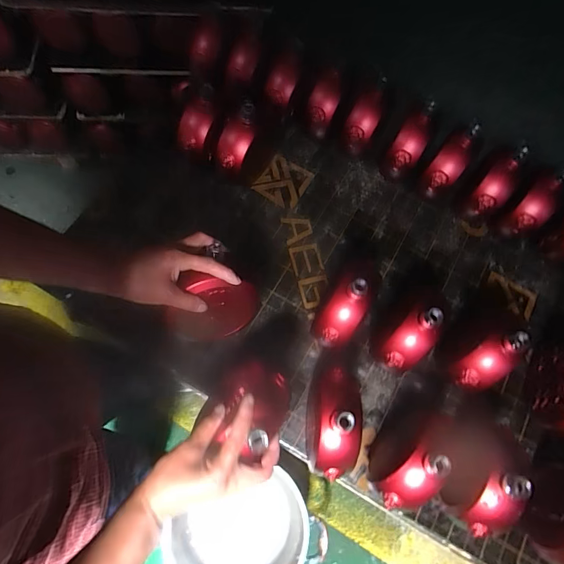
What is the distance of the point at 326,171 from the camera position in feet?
2.465

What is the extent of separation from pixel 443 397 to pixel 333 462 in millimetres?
254

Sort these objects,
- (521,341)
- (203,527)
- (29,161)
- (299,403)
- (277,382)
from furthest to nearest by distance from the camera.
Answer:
1. (29,161)
2. (203,527)
3. (299,403)
4. (521,341)
5. (277,382)

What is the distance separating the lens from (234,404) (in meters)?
0.435

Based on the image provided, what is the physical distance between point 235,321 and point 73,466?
253 millimetres

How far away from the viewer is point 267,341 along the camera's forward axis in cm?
64.6

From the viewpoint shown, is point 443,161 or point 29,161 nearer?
point 443,161

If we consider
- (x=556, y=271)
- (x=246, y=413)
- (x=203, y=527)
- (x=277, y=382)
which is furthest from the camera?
(x=203, y=527)

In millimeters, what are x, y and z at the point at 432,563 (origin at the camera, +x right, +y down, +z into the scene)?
(426, 794, 1076)

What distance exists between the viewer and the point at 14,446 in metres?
0.348

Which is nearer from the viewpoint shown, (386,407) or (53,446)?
(53,446)

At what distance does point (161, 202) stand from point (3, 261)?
1.322ft

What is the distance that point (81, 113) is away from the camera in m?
1.129

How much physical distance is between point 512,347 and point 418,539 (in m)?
0.875

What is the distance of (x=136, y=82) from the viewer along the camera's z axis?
1020 millimetres

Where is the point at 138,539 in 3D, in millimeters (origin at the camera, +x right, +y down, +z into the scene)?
(-133, 237, 351)

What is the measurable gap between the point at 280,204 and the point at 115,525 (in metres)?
0.544

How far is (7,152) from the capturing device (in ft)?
4.089

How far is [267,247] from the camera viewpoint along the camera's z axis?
0.691 metres

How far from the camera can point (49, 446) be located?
0.398m

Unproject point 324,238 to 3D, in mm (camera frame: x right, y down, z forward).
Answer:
(79, -80, 700)

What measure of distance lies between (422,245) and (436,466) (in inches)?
15.36

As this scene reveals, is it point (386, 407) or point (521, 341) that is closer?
point (521, 341)
